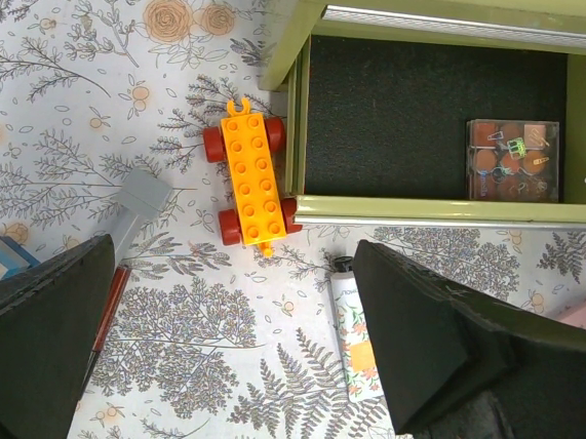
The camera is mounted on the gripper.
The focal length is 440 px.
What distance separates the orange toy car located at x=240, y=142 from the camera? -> The depth of the orange toy car located at x=240, y=142 is 0.325 meters.
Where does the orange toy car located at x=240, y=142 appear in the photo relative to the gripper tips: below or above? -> In the photo, the orange toy car located at x=240, y=142 is above the gripper tips.
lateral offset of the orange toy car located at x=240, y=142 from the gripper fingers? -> The lateral offset of the orange toy car located at x=240, y=142 from the gripper fingertips is 0.004 meters right.
